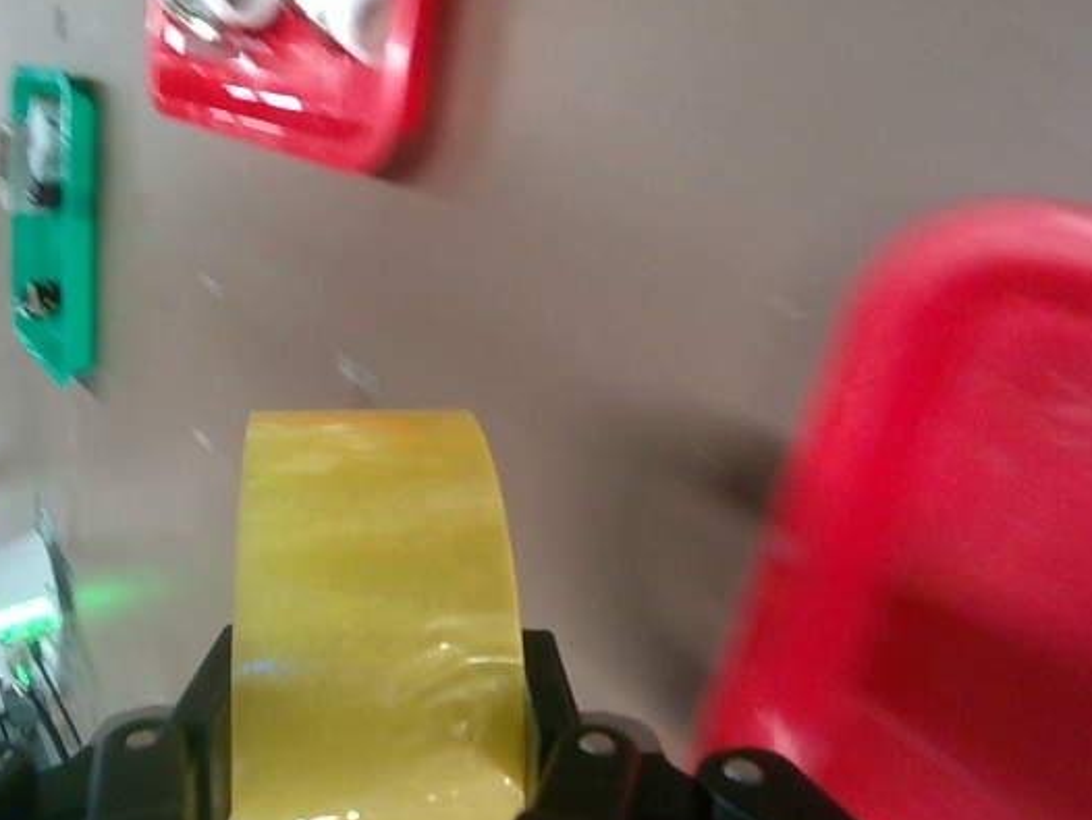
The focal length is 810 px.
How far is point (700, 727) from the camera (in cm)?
29.6
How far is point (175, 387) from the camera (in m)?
0.684
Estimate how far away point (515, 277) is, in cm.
35.2
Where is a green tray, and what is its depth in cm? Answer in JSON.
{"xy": [61, 353], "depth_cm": 92.6}
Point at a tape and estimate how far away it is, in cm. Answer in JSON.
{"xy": [380, 671], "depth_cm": 12.6}
